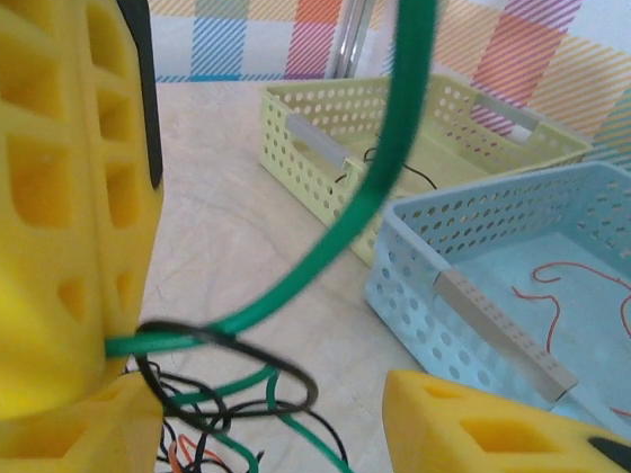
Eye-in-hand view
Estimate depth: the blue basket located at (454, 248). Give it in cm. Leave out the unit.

37.0

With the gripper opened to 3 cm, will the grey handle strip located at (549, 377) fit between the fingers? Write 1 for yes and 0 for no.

1

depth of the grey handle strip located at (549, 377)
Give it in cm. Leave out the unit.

20.0

